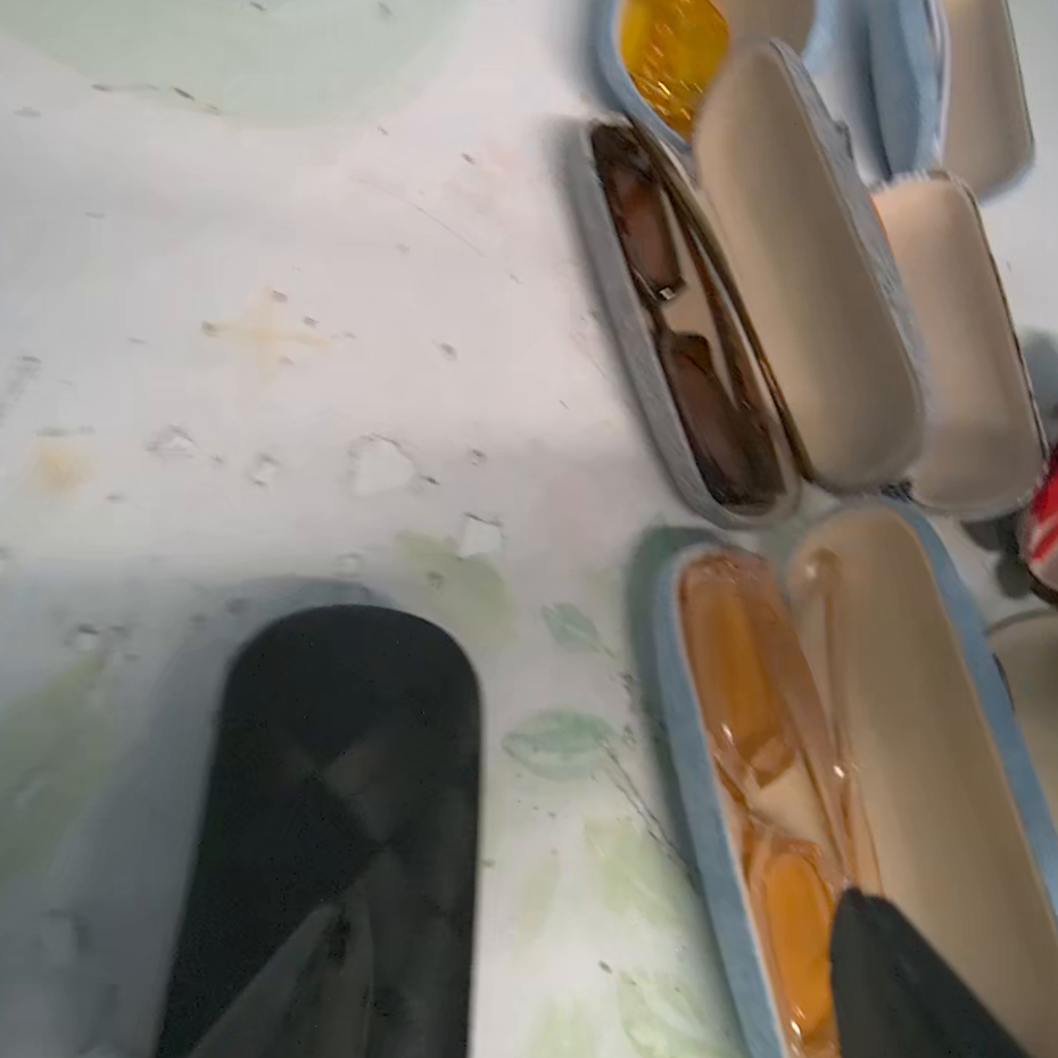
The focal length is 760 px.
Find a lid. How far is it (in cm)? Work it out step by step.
Position in the image: (983, 460)
Opposite edges: (940, 176), (984, 516)
Apparent span = √((984 − 940)² + (516 − 176)²) = 343 px
Actual span ≈ 14.8 cm
Distance = focal length × actual span / apparent span = 760 × 14.8 / 343 = 32.8 cm
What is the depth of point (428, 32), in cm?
29.3
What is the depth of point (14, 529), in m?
0.180
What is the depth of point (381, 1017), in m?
0.155
